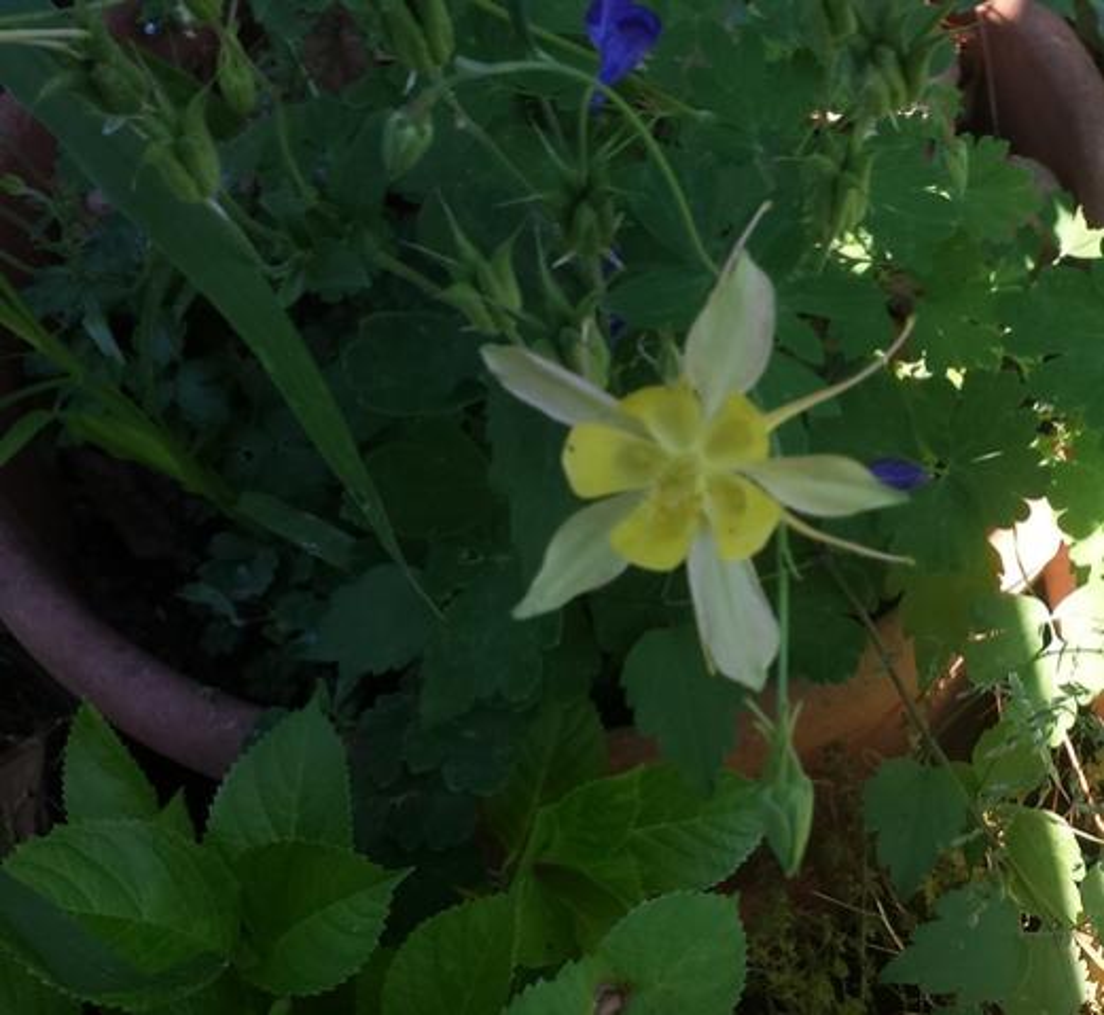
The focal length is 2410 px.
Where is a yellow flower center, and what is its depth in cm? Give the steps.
Position in the image: (677, 475)
Endpoints: (568, 435), (780, 511)
Size in pixels = √((780 - 568)² + (511 - 435)²) = 225 px
Real size ≈ 3.5 cm
Depth = focal length × real size / size in pixels = 2410 × 3.5 / 225 = 37.5 cm
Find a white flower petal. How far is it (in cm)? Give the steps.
Position in the image: (732, 333)
Endpoints: (708, 414), (742, 240)
Size in pixels = √((742 - 708)² + (414 - 240)²) = 177 px
Real size ≈ 2.7 cm
Depth = focal length × real size / size in pixels = 2410 × 2.7 / 177 = 36.8 cm
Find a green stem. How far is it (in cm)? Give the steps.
Position in the image: (619, 107)
Endpoints: (458, 62), (717, 265)
Size in pixels = √((717 - 458)² + (265 - 62)²) = 329 px
Real size ≈ 5.2 cm
Depth = focal length × real size / size in pixels = 2410 × 5.2 / 329 = 38.1 cm
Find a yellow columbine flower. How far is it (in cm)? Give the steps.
Position in the image: (691, 473)
Endpoints: (729, 677), (738, 244)
Size in pixels = √((738 - 729)² + (677 - 244)²) = 433 px
Real size ≈ 6.7 cm
Depth = focal length × real size / size in pixels = 2410 × 6.7 / 433 = 37.3 cm
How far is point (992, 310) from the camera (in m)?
0.542
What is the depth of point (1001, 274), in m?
0.567
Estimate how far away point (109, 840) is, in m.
0.493
